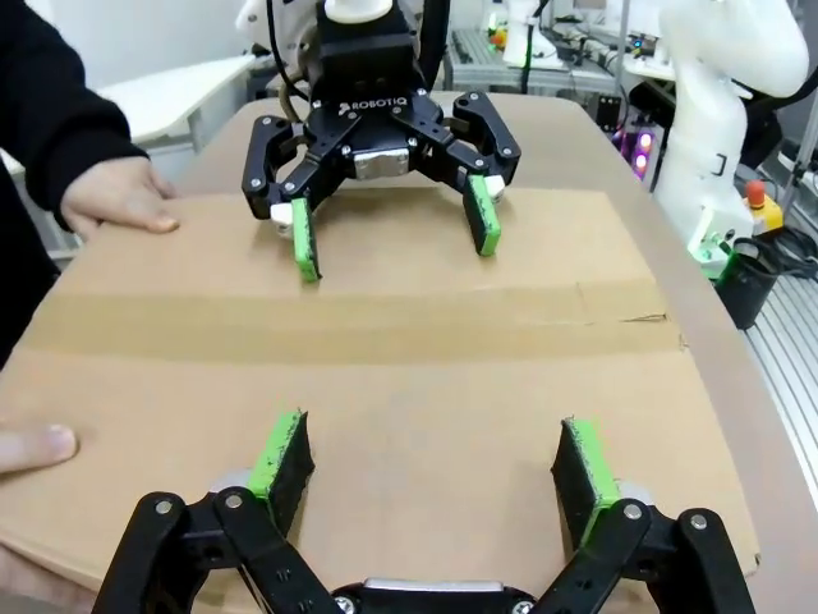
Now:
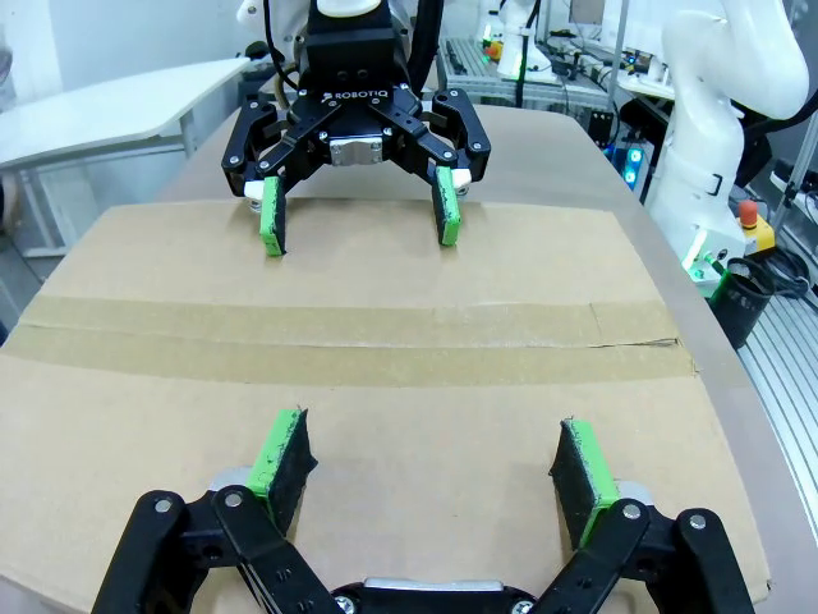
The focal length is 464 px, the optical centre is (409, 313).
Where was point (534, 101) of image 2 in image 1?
[541, 88]
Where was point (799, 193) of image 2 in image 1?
[807, 172]
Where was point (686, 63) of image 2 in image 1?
[685, 44]
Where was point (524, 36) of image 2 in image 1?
[530, 25]
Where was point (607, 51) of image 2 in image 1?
[612, 36]
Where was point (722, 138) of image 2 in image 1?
[724, 118]
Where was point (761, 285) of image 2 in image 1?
[768, 265]
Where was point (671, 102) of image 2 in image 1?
[675, 84]
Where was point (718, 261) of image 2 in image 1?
[726, 242]
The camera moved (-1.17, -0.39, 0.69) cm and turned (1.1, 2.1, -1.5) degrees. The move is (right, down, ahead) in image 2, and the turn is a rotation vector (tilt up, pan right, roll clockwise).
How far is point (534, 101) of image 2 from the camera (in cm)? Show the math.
Same point in image 1: (541, 88)
Lens distortion: too large to triangulate
Depth by eye ≈ 138.9 cm
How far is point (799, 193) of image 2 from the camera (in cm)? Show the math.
Same point in image 1: (807, 172)
Lens distortion: too large to triangulate
Depth by eye ≈ 69.0 cm
